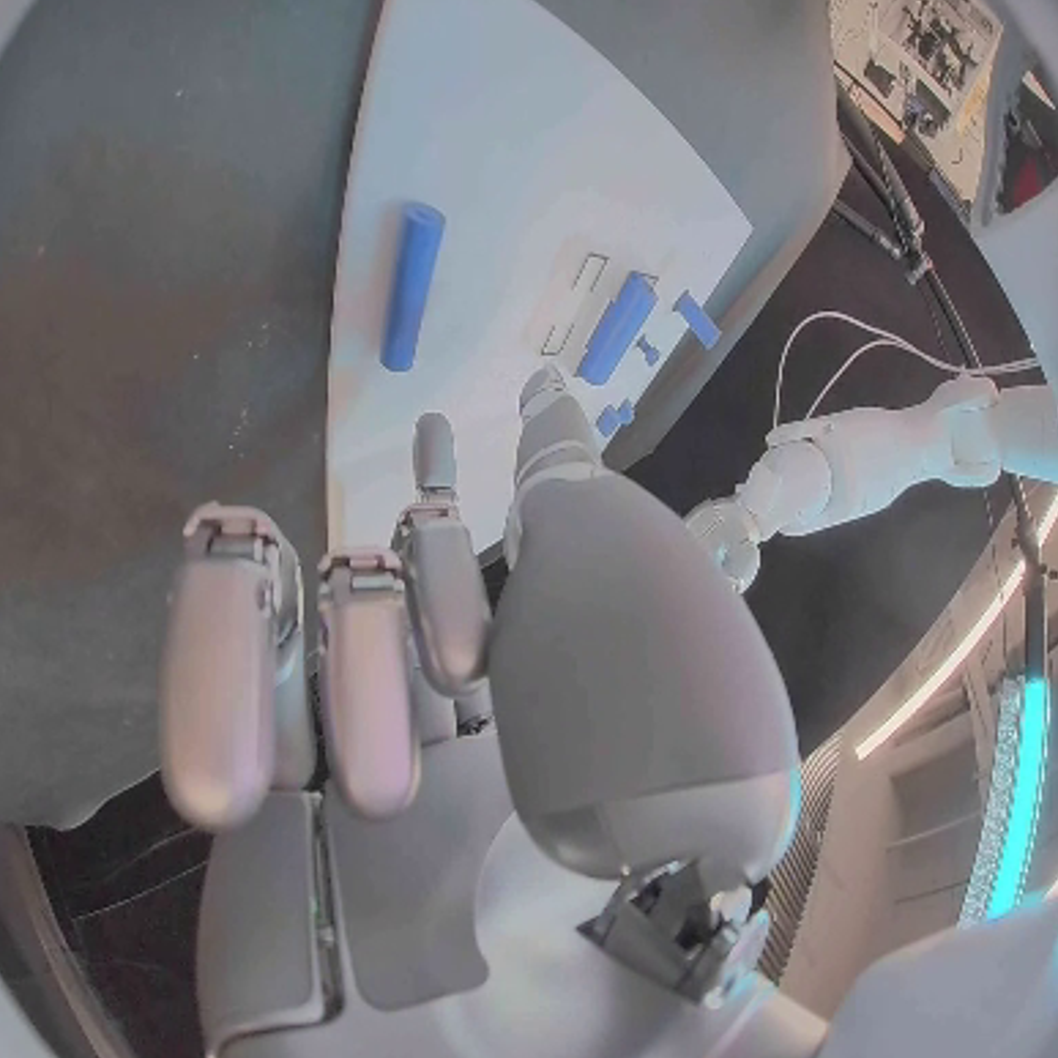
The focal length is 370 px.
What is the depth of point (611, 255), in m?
0.19
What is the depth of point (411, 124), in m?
0.08
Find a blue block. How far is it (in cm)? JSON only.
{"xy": [419, 228], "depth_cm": 9.7}
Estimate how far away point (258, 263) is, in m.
0.08
